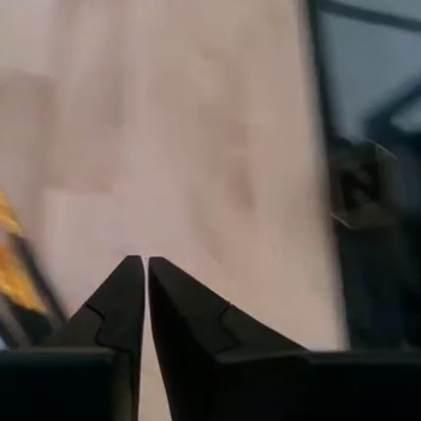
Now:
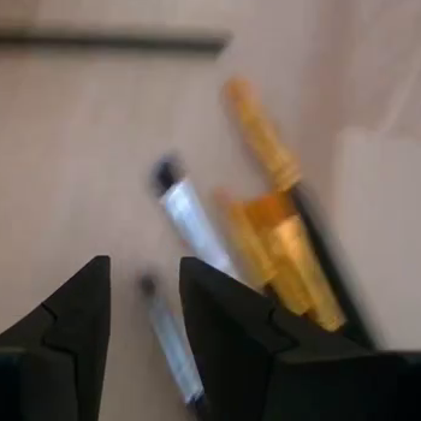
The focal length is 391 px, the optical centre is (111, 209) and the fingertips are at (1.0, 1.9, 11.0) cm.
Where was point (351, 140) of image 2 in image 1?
[58, 199]
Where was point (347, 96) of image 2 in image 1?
[55, 172]
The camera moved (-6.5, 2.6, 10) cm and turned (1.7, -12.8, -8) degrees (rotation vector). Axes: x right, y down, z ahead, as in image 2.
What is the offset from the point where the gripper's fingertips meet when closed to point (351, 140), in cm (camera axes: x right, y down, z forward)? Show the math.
In image 1: (58, 199)
Lens distortion: small
With the camera's turn undone = (58, 199) rotated by (-1.7, 12.8, 8) degrees = (147, 209)
Parallax in x = 147 - 351 = -204 px
Pixels from centre = 147 - 111 = 36 px
Depth = (focal length · move right - pixels from centre · move ahead) / parallax = (391 · (-6.5) - 36 · 10) / (-204) = (-2541.5 - 360) / (-204) = -2901.5 / (-204) = 14.2 cm
Right of the camera = (x - centre x) · depth / focal length = (351 - 111) · 14.2 / 391 = 8.7 cm
Down from the camera = (y - centre y) · depth / focal length = (140 - 209) · 14.2 / 391 = -2.5 cm
From the fingertips = (right, down, depth) - fingertips = (8.7, -2.5, 14.2) - (1.0, 1.9, 11.0) = (7.7, -4.4, 3.2) cm
Is that point where the fingertips would close? no
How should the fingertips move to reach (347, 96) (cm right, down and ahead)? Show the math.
In image 1: (55, 172)
Lens distortion: small
With the camera's turn undone = (55, 172) rotated by (-1.7, 12.8, 8) degrees = (147, 183)
Parallax in x = 147 - 347 = -200 px
Pixels from centre = 147 - 111 = 36 px
Depth = (focal length · move right - pixels from centre · move ahead) / parallax = (391 · (-6.5) - 36 · 10) / (-200) = (-2541.5 - 360) / (-200) = -2901.5 / (-200) = 14.5 cm
Right of the camera = (x - centre x) · depth / focal length = (347 - 111) · 14.5 / 391 = 8.8 cm
Down from the camera = (y - centre y) · depth / focal length = (96 - 209) · 14.5 / 391 = -4.2 cm
From the fingertips = (right, down, depth) - fingertips = (8.8, -4.2, 14.5) - (1.0, 1.9, 11.0) = (7.8, -6.1, 3.5) cm
Is that point where the fingertips would close? no
